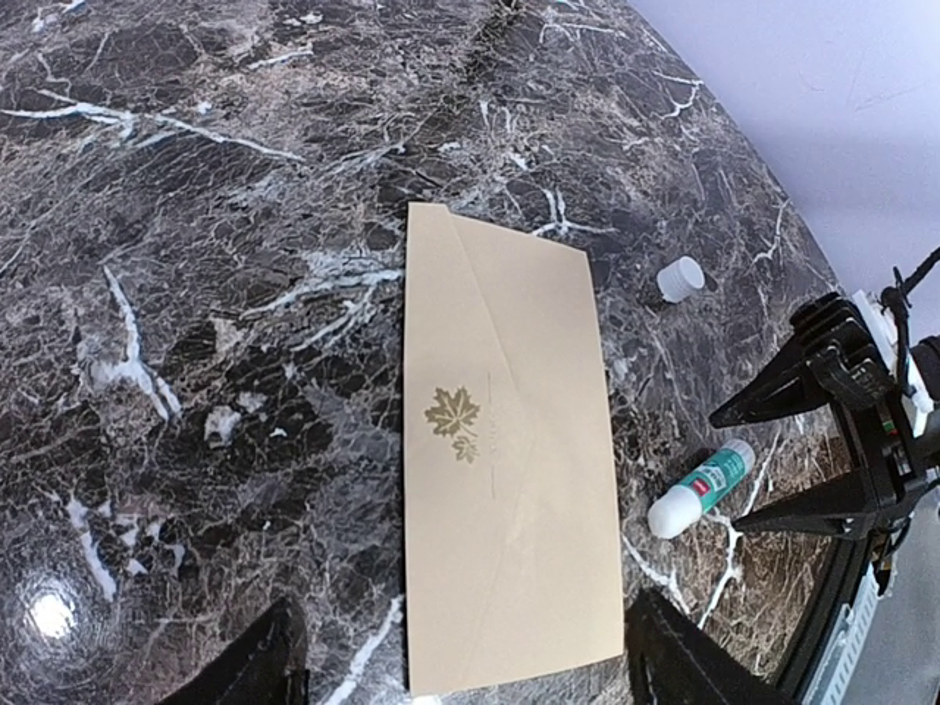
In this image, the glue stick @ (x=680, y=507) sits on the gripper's right.
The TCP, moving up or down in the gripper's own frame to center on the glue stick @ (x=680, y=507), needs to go 76 mm down.
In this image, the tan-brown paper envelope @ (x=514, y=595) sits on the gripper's right.
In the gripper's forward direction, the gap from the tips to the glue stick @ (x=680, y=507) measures 116 mm.
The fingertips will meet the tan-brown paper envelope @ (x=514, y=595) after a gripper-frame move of 21 mm to the right, 86 mm down and 76 mm forward.
